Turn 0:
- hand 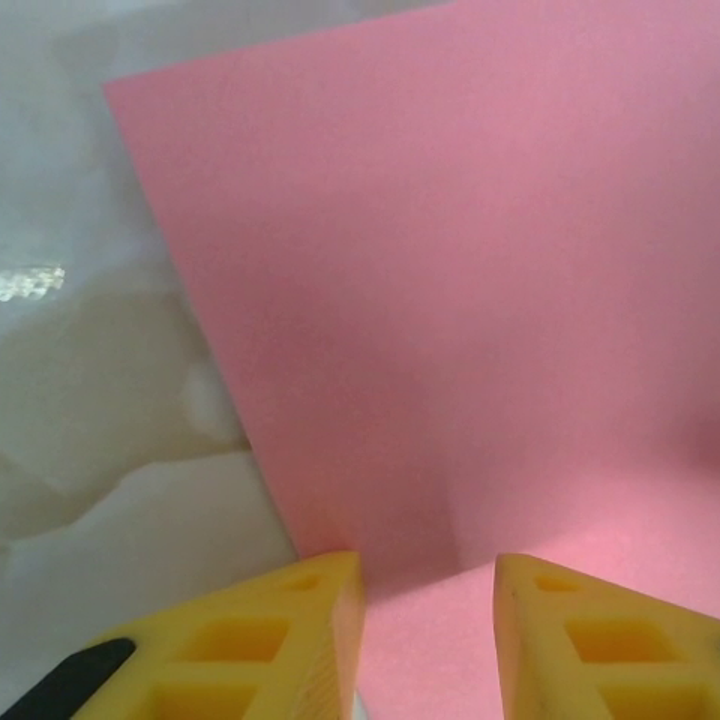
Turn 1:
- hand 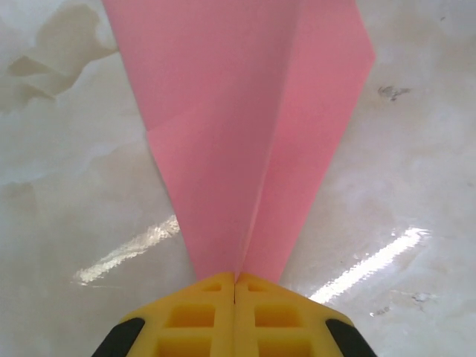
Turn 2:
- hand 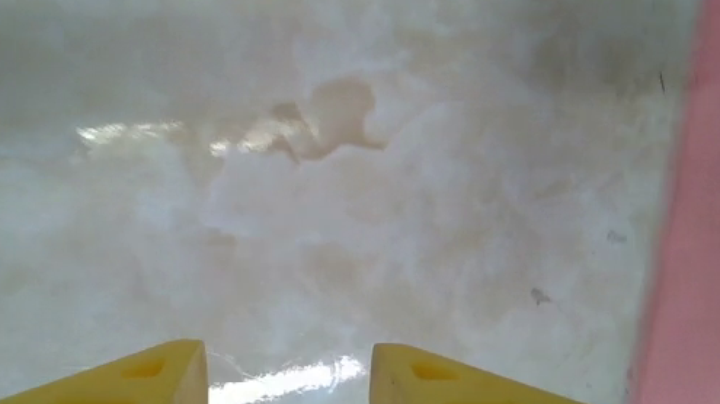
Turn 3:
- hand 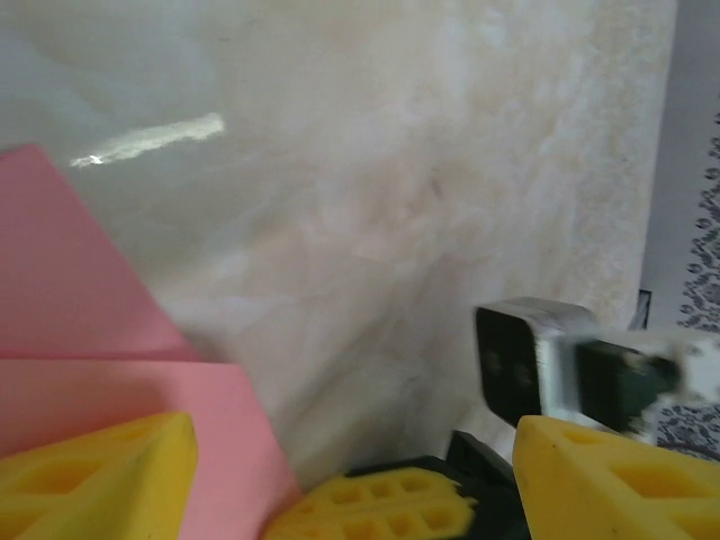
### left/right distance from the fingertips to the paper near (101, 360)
Left: 53 mm.

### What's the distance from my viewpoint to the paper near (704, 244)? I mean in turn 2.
~296 mm.

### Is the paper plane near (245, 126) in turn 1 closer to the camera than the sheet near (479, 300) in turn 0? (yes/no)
No.

